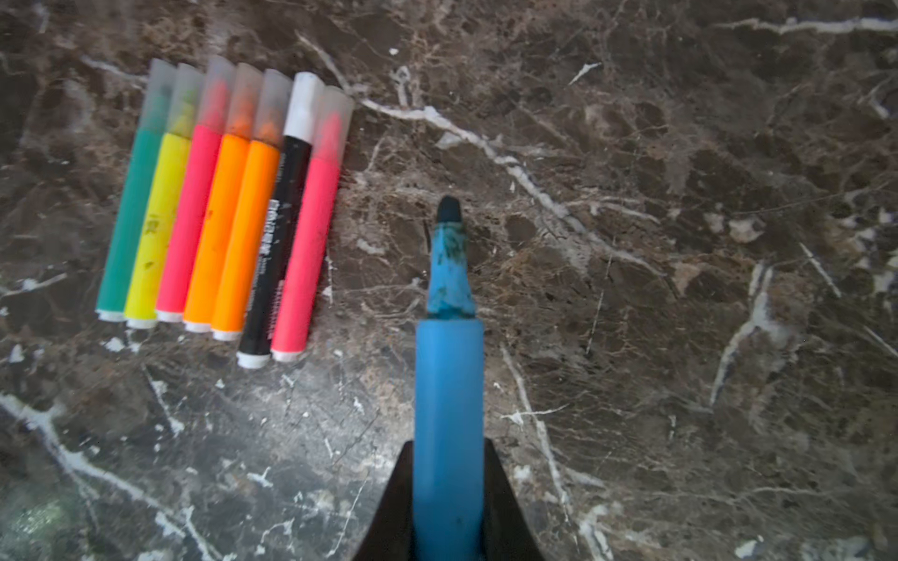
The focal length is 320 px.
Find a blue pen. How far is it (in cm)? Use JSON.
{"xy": [447, 472], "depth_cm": 6.1}
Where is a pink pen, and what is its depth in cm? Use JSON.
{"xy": [335, 113], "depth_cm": 16.5}
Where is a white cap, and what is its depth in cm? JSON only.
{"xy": [248, 361], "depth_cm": 16.1}
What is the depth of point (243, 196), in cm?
16.5
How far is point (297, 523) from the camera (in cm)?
17.1
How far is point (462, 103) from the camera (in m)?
0.17
